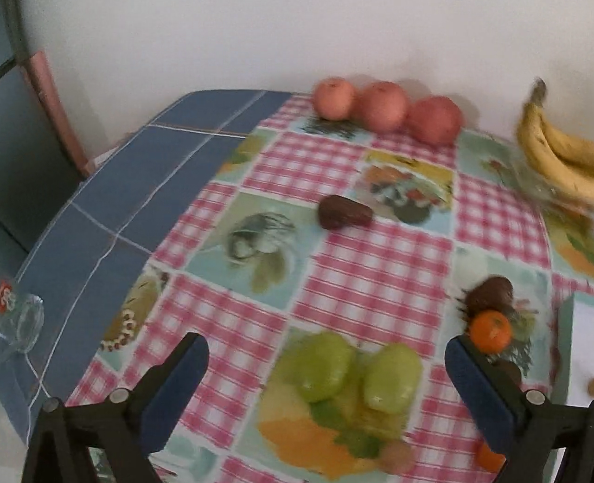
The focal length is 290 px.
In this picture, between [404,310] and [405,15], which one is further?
[405,15]

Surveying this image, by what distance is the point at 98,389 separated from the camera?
19.9 cm

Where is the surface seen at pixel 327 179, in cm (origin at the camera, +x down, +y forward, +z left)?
(-7.1, 32.0, -3.4)

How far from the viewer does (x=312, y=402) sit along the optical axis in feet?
0.59

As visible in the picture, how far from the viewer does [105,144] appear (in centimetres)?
93.2

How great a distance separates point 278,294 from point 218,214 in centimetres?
12.5

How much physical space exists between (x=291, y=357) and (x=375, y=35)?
45.7cm

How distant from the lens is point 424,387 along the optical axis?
0.597ft

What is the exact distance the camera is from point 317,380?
0.572ft

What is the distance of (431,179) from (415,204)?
53 mm

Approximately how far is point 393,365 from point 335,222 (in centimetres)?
14.1

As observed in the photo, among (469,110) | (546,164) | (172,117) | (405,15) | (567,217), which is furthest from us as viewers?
(172,117)

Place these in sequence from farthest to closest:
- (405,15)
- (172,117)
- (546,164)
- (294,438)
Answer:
(172,117), (405,15), (546,164), (294,438)

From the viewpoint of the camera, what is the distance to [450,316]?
0.698 ft

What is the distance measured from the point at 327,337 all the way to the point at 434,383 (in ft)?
0.31

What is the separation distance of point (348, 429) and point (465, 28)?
505mm

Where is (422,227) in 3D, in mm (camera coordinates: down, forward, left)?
(-15, 267, -126)

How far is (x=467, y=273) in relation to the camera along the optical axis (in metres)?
0.23

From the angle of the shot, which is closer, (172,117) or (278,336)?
(278,336)

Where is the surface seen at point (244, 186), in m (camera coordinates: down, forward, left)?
(-0.065, 0.333, 0.064)

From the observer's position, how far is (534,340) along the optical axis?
0.18 meters

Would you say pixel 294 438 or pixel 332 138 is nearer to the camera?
pixel 294 438

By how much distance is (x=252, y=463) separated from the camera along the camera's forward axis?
0.531ft
